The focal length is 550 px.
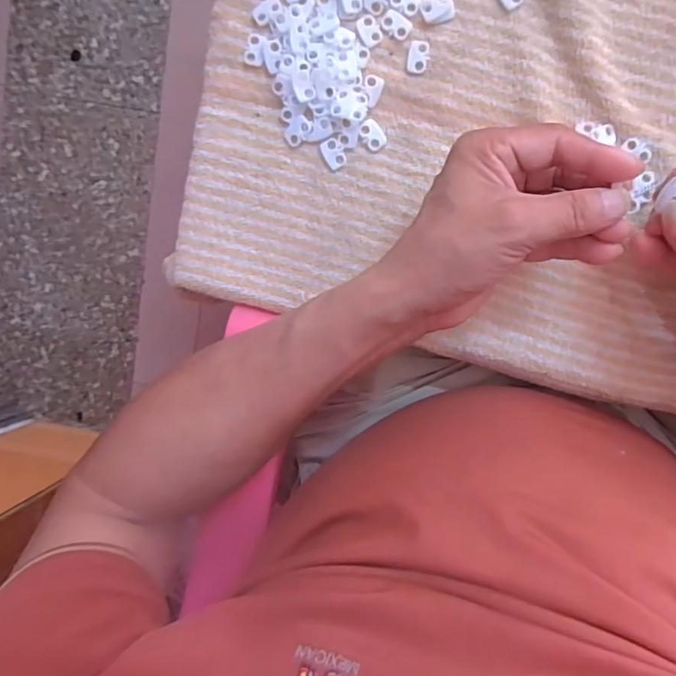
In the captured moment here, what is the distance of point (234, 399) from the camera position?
302mm

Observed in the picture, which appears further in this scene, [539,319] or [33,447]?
[33,447]

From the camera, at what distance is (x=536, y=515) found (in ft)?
0.880

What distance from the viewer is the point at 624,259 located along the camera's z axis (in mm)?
325

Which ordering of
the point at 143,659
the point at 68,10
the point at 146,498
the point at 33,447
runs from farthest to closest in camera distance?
1. the point at 68,10
2. the point at 33,447
3. the point at 146,498
4. the point at 143,659

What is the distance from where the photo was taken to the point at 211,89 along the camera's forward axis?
0.354 m

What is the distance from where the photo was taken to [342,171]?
13.72 inches

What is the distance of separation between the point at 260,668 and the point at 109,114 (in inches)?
34.43

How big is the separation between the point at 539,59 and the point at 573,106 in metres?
0.035

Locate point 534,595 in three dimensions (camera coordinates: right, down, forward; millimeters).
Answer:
(92, 121, 245)

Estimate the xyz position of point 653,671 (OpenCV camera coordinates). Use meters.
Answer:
(0.141, 0.149, 0.229)

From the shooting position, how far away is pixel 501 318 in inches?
13.54

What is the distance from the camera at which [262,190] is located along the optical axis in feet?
1.175

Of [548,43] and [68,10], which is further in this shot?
[68,10]

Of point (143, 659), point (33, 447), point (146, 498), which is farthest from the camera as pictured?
point (33, 447)

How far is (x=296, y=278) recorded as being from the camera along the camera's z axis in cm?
36.2

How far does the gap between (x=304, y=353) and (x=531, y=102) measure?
205mm

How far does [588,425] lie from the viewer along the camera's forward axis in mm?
322

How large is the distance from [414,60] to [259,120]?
4.07 inches

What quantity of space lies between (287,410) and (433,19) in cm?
24.9

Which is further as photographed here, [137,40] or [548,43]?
[137,40]

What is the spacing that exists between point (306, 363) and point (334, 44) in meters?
0.197

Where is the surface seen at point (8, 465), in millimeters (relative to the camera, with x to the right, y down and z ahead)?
(-424, 167, 740)
